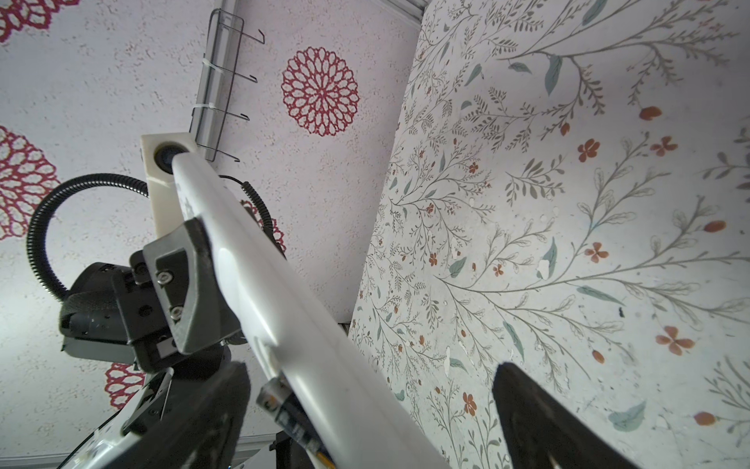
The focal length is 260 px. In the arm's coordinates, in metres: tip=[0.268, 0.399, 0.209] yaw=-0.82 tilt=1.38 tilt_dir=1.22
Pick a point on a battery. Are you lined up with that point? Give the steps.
Battery: at (284, 405)
Where the gripper would land if lowered straight down: (369, 377)
Error right in the image ≈ -0.010 m
Error up in the image ≈ -0.009 m
Image right, in the arm's axes = (cos(yaw), sin(yaw)) = (cos(-0.82), sin(-0.82)) = (0.682, -0.731)
Image up, in the arm's axes = (-sin(yaw), cos(yaw)) = (0.731, 0.682)
Move = error right × image right + error up × image up = -0.010 × (0.682, -0.731) + (-0.009) × (0.731, 0.682) = (-0.013, 0.001) m
New position = tip + move = (0.268, 0.399) + (-0.013, 0.001) = (0.255, 0.400) m
Length of the move = √((-0.013)² + 0.001²) = 0.013 m
Lined up (within 0.02 m)? 0.013 < 0.02, so yes
